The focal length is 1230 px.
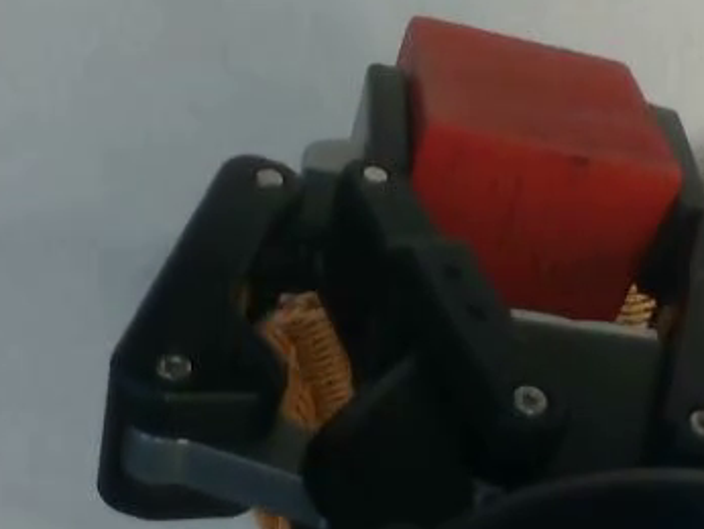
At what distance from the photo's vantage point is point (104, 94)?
0.49m

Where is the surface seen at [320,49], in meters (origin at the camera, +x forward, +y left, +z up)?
(0.475, 0.012, 0.082)

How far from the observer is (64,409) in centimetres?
59.5

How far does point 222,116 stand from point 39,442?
0.698 feet

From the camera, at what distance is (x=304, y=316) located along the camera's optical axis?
54.1 cm

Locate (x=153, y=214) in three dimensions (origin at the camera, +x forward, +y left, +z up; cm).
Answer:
(52.3, 8.4, 2.1)

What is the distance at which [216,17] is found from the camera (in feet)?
1.53

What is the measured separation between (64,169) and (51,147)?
0.01 m

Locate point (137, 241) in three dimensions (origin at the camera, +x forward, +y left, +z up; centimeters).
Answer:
(53.2, 9.2, 1.0)

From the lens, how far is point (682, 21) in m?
0.47

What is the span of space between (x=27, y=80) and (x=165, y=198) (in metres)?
0.07

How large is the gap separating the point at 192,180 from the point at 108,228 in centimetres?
4.5

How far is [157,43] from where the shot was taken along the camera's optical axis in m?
0.47

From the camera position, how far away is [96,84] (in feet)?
1.59

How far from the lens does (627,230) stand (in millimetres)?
194

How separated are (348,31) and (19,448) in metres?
0.28

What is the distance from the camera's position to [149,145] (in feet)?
1.65
